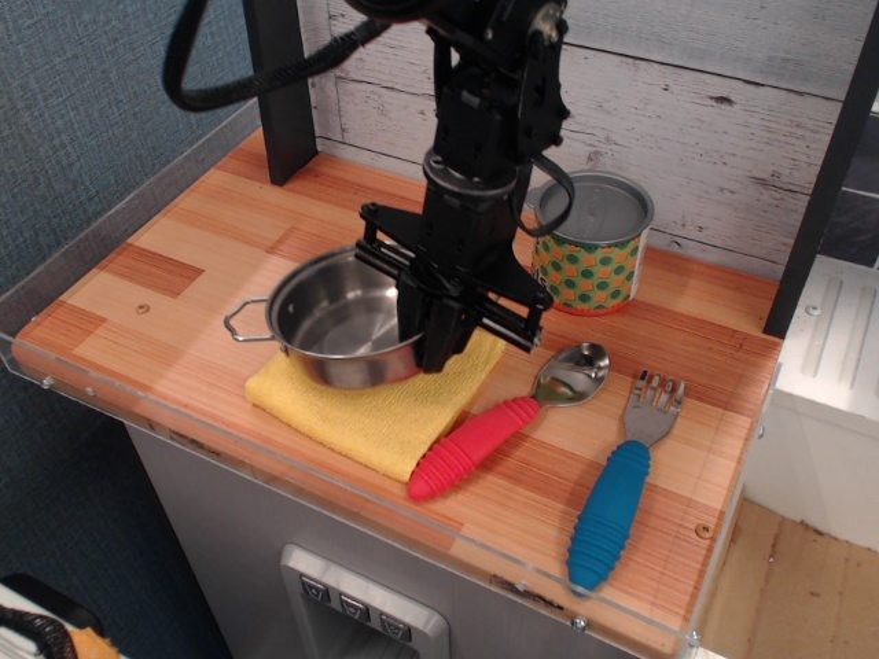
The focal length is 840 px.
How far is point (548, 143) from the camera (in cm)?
34.7
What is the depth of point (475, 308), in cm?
38.1
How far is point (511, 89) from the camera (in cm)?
33.1
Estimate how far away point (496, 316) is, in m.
0.378
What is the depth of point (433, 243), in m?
0.368
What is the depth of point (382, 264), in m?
0.402
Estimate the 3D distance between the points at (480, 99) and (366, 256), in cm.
11.3
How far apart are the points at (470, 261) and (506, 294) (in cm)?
2.1
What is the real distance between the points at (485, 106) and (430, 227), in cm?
6.5
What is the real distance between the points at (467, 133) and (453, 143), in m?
0.009
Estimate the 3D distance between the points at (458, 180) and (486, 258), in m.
0.051
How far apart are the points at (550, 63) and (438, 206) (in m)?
0.078
